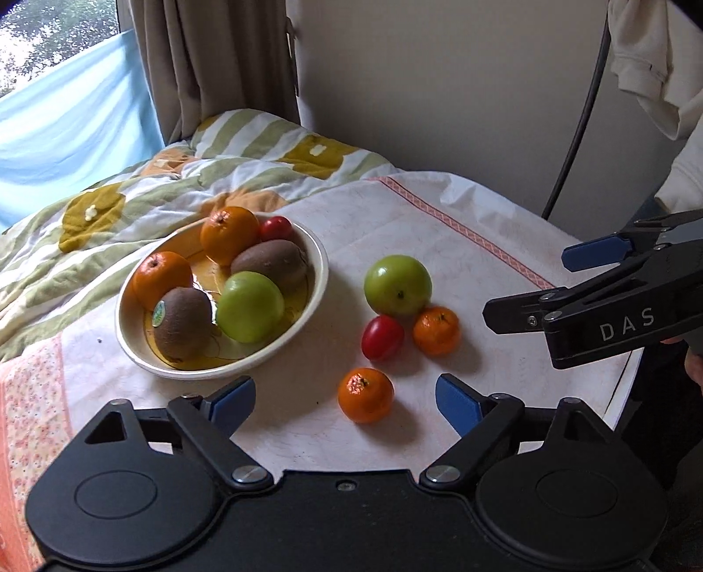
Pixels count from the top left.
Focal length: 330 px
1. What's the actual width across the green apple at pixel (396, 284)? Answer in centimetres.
The green apple at pixel (396, 284): about 5.4 cm.
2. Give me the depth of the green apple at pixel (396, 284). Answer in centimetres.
It's 24.7 cm away.
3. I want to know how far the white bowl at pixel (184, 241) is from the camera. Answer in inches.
Around 12.5 in.
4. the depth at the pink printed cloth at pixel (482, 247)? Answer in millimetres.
The camera is 342 mm from the pink printed cloth at pixel (482, 247).
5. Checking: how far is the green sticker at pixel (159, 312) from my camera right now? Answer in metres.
The camera is 0.226 m from the green sticker at pixel (159, 312).
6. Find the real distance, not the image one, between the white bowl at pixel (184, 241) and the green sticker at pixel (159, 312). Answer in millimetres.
Around 122 mm.
